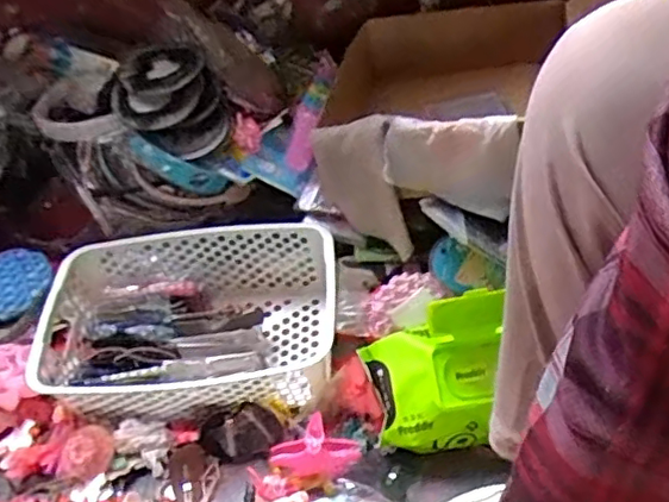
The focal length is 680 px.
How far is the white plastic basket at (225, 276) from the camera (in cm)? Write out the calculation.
Endpoints: (32, 340), (335, 309)
True size ~ 32.3 cm
Size in pixels = sqrt((335 - 32)**2 + (340 - 309)**2) = 305 px
Depth = focal length * true size / size in pixels = 680 * 32.3 / 305 = 72.0 cm
